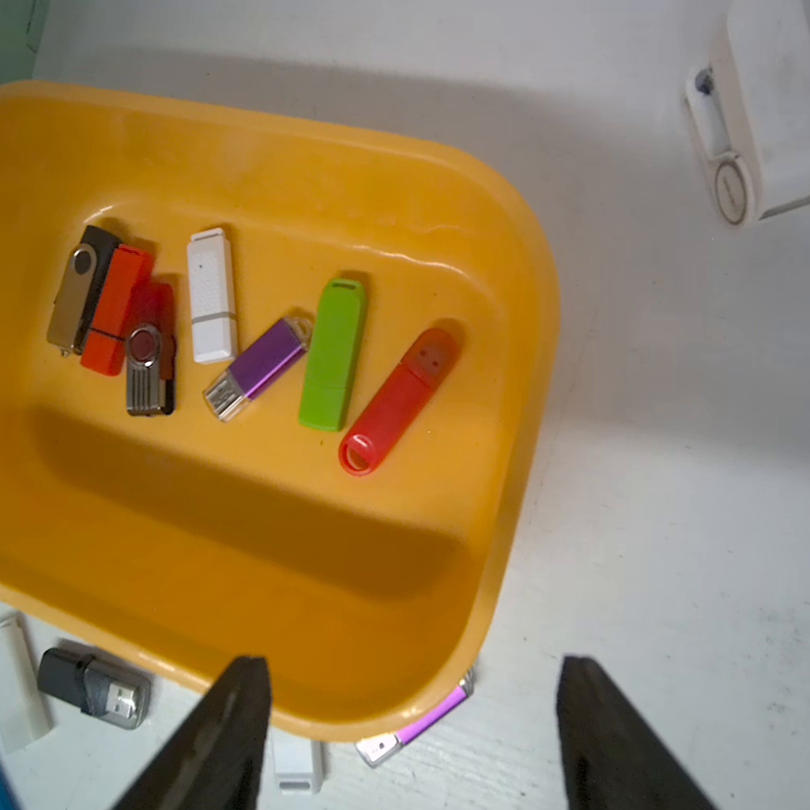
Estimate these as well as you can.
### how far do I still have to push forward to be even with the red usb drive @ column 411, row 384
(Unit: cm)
12.1 centimetres

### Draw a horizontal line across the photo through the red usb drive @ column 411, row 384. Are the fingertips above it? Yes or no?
No

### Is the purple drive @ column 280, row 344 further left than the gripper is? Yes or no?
Yes

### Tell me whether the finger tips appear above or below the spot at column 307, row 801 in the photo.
Above

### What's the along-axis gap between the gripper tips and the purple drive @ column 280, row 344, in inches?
5.5 inches

